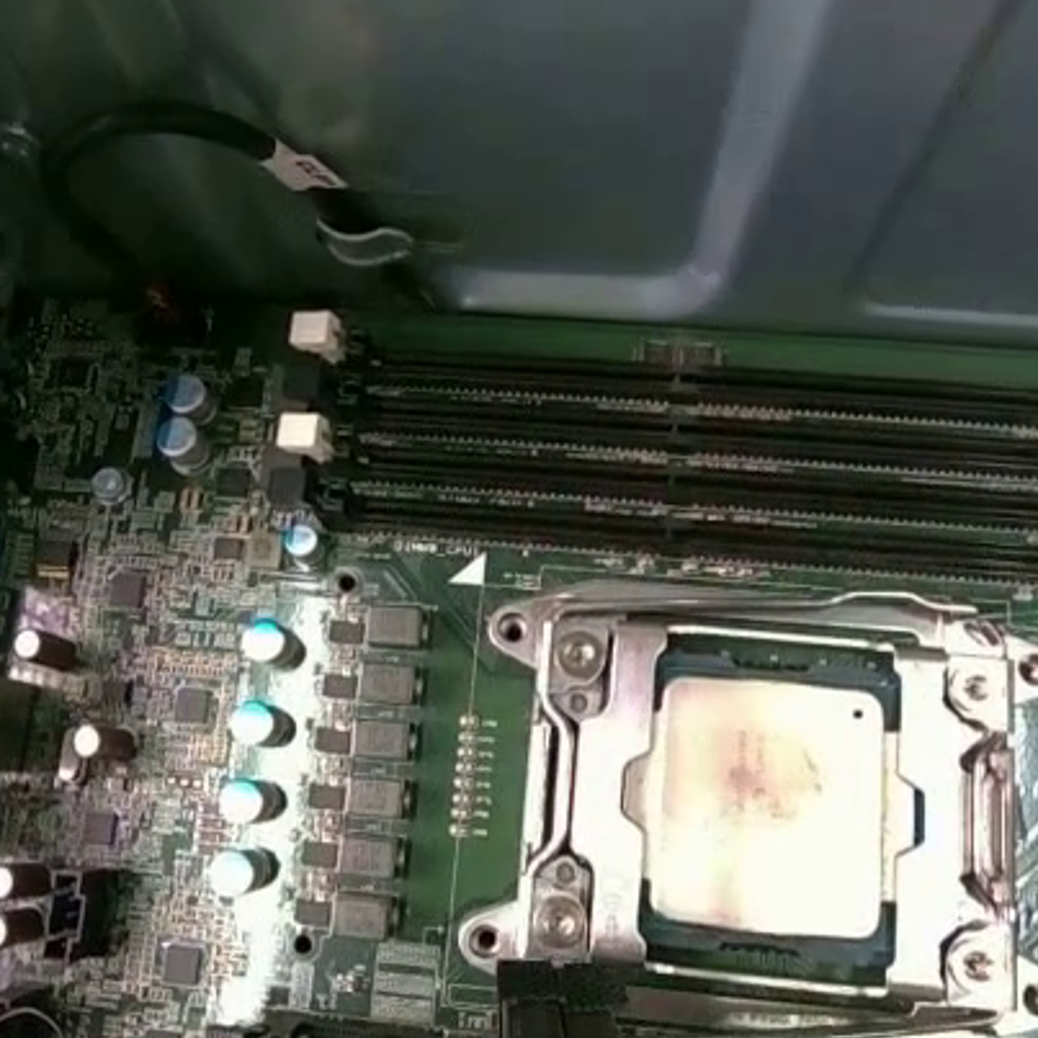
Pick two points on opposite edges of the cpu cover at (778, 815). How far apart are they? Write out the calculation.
Actual size ≈ 6.7 cm
Edge pixels: (763, 986), (799, 601)
Size in pixels = √((799 - 763)² + (986 - 601)²) = 387 px
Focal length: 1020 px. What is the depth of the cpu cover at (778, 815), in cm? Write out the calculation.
Distance = focal length · actual size / size in pixels = 1020 · 6.7 / 387 = 17.7 cm
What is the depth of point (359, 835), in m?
0.179
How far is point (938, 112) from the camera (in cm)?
13.7
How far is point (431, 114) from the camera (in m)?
0.154
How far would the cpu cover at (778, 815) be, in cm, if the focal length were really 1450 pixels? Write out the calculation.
Distance = focal length · actual size / size in pixels = 1450 · 6.7 / 387 = 25.1 cm
